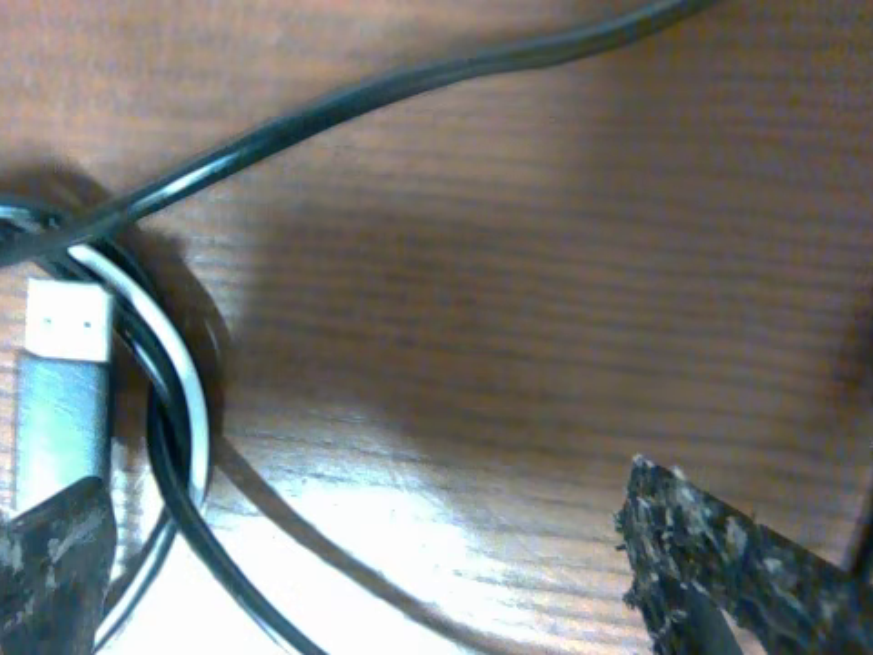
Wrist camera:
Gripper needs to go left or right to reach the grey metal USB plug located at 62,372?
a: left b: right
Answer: a
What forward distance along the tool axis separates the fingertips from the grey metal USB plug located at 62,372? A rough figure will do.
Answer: 1 inch
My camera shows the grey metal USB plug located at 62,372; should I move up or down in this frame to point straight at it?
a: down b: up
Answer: b
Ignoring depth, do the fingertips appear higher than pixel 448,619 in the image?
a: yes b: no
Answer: a
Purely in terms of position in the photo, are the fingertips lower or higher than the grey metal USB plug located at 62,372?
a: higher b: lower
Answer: b
